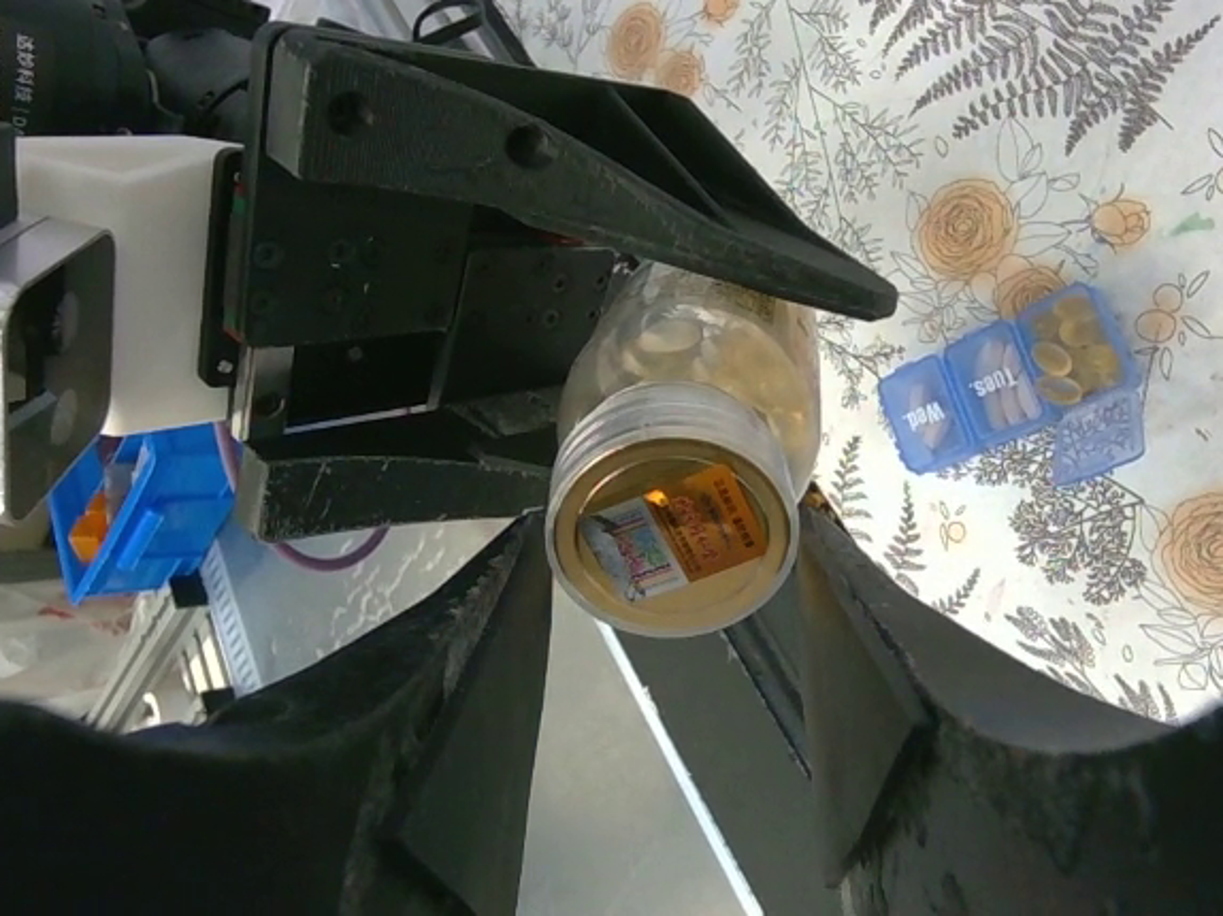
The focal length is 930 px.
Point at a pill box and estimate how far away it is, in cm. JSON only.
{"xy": [1036, 373], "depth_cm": 31.3}
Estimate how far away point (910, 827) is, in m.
0.075
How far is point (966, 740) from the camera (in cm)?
6.1
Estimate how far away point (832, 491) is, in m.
0.390
